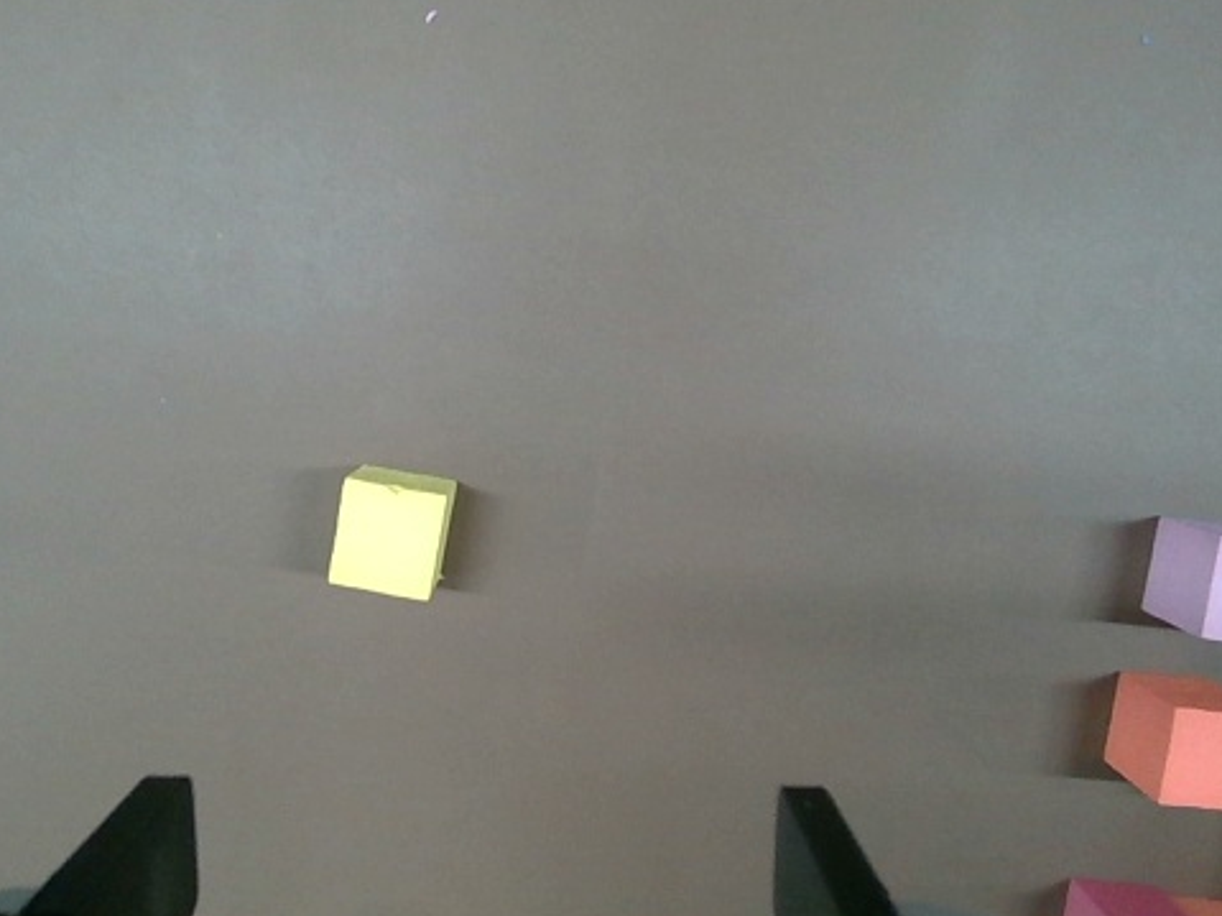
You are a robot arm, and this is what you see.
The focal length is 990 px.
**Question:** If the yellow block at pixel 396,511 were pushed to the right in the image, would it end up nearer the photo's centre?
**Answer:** yes

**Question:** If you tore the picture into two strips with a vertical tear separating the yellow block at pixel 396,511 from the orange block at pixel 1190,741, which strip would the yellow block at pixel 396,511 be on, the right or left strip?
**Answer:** left

